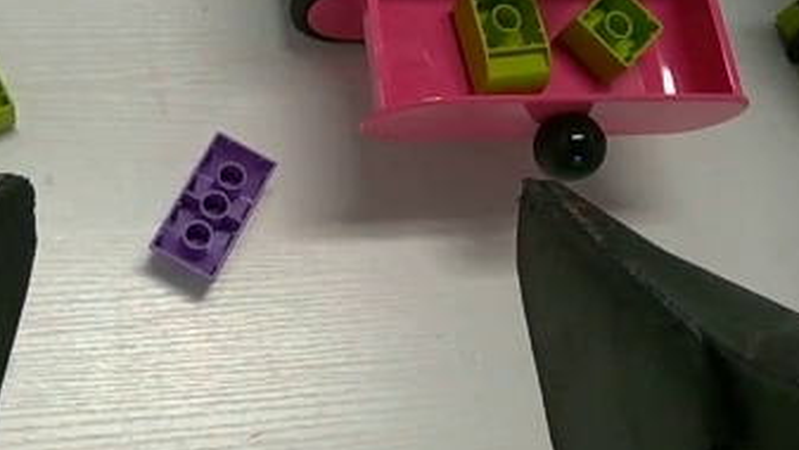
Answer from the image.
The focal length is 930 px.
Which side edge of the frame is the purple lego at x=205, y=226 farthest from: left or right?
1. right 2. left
1
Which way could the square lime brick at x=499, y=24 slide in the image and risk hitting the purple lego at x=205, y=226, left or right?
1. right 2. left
2
